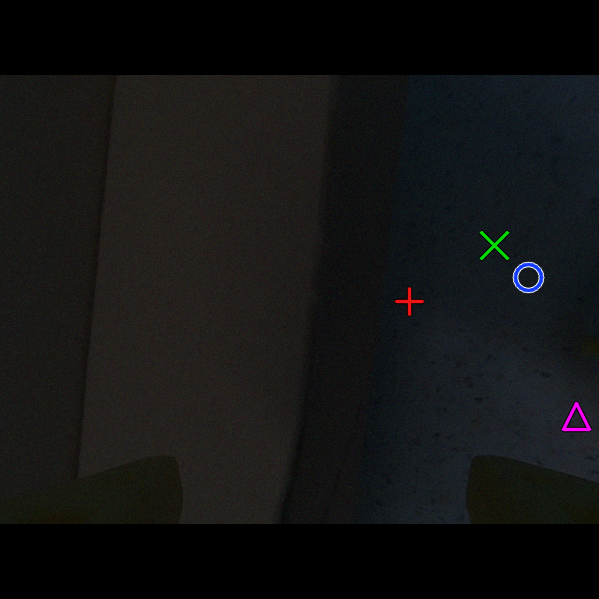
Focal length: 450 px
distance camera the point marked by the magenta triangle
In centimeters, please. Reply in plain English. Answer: About 16.1 cm from the camera.
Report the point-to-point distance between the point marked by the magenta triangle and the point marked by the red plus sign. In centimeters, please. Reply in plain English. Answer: Estimated: 7.6 cm.
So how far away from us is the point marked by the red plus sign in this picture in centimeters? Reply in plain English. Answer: Depth: 18.9 cm.
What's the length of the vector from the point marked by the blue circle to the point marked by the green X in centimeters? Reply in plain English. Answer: ~1.8 cm
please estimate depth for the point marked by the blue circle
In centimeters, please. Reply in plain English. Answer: The depth is 17.4 cm.
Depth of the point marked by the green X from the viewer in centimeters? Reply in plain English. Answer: I'd estimate 18.1 cm.
